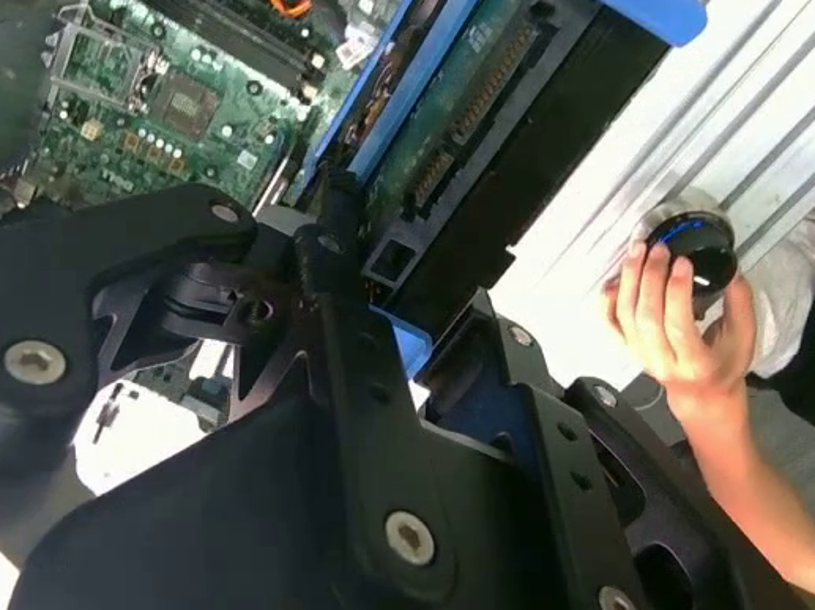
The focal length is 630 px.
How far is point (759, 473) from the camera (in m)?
0.575
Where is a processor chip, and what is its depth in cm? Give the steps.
Pixel: (186, 104)
Opposite edges: (160, 91), (211, 119)
Span in the image = sqrt((211 - 160)^2 + (119 - 91)^2) = 58 px
Real span ≈ 4.1 cm
Distance = focal length * real span / span in the image = 630 * 4.1 / 58 = 44.5 cm
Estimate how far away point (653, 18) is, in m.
0.093
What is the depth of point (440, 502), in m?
0.069
